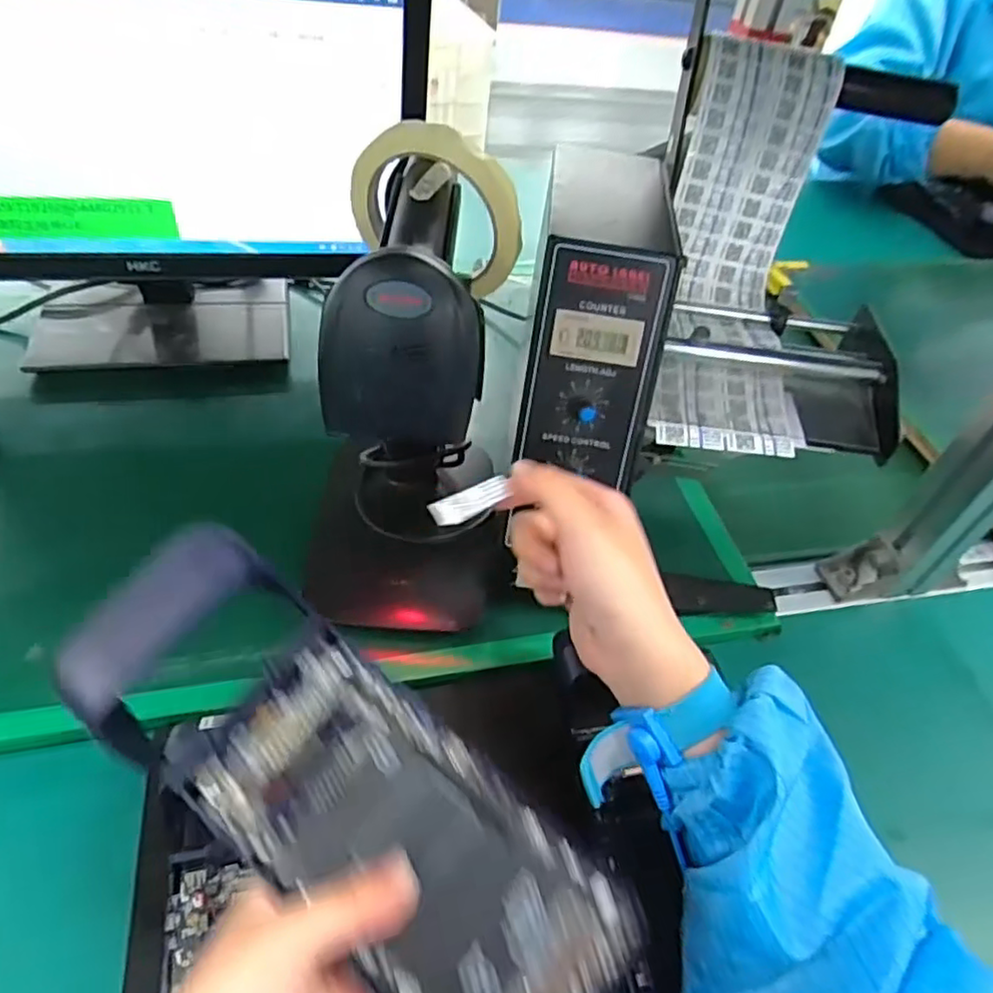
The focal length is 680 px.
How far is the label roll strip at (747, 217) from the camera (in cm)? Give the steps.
Edges: (763, 42), (723, 451)
Real span ≈ 25.4 cm
Apparent span = sqrt((763 - 723)^2 + (451 - 42)^2) = 411 px
Distance = focal length * real span / apparent span = 680 * 25.4 / 411 = 42.0 cm
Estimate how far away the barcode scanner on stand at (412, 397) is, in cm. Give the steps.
Edges: (424, 158), (397, 630)
Real span ≈ 27.0 cm
Apparent span = sqrt((424 - 397)^2 + (630 - 158)^2) = 473 px
Distance = focal length * real span / apparent span = 680 * 27.0 / 473 = 38.8 cm
